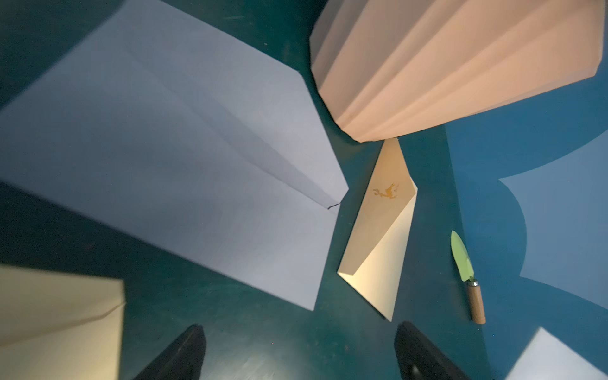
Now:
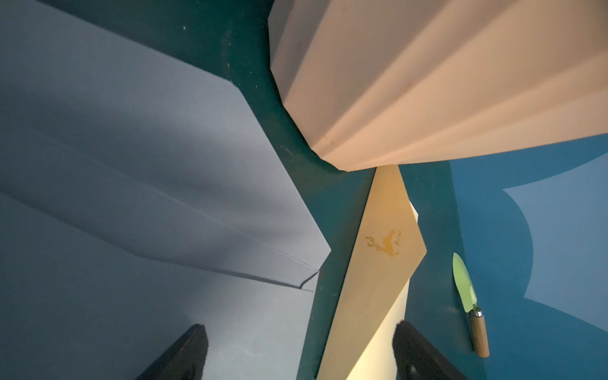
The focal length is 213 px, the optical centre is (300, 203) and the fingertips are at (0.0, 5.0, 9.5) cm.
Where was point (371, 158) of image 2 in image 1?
[377, 125]
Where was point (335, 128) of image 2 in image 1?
[352, 105]
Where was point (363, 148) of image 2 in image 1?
[370, 118]
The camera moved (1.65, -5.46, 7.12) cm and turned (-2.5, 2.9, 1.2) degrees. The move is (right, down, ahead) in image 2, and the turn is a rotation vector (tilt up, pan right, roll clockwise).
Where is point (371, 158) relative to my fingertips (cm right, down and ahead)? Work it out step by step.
Match in image 1: (377, 125)
Lens distortion: small, but non-square pixels can throw off triangulation
Depth ≈ 14.1 cm
Right of the camera ≈ 4.7 cm
Down from the camera ≈ -2.8 cm
From the fingertips = (right, down, depth) − fingertips = (4.7, -2.8, 14.1) − (0.0, 5.0, 9.5) = (4.7, -7.8, 4.6) cm
If I closed now, would that point be between the fingertips? no
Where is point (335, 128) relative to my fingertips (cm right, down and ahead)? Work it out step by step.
Match in image 1: (352, 105)
Lens distortion: small, but non-square pixels can throw off triangulation
Depth ≈ 12.6 cm
Right of the camera ≈ 2.1 cm
Down from the camera ≈ -4.1 cm
From the fingertips = (right, down, depth) − fingertips = (2.1, -4.1, 12.6) − (0.0, 5.0, 9.5) = (2.1, -9.1, 3.1) cm
If I closed now, would that point be between the fingertips? no
